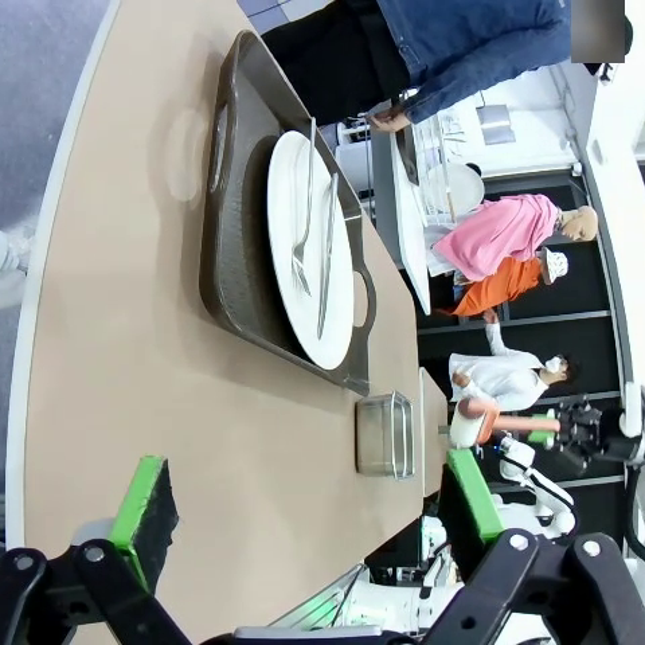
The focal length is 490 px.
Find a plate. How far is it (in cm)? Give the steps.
Position in the image: (313, 247)
Endpoints: (292, 131), (328, 369)
Span in the image = sqrt((328 - 292)^2 + (369 - 131)^2) = 241 px
Physical span: about 24.7 cm
Depth = focal length * physical span / span in the image = 490 * 24.7 / 241 = 50.2 cm
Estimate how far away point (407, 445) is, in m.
0.789
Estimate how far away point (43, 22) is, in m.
1.140
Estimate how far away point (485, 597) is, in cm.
8.0
